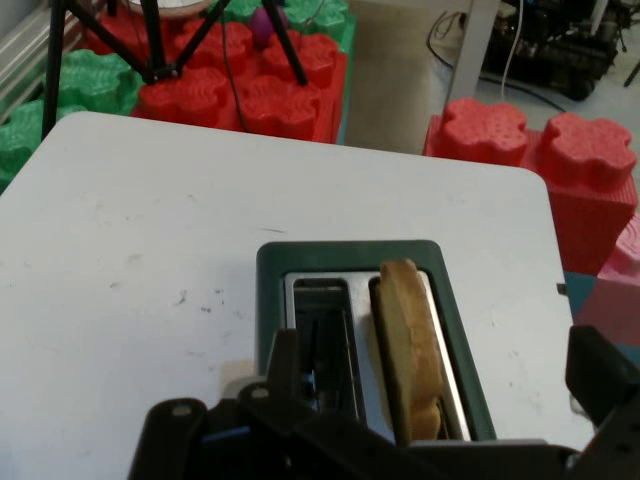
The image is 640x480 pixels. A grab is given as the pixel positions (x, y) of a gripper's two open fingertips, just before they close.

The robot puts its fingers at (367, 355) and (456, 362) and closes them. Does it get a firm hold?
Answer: Yes

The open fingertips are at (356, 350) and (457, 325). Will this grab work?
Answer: Yes

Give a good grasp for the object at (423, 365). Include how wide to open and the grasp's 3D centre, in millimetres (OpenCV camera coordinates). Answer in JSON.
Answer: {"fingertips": [[374, 344], [441, 339]], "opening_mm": 37, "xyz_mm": [48, 56, 331]}

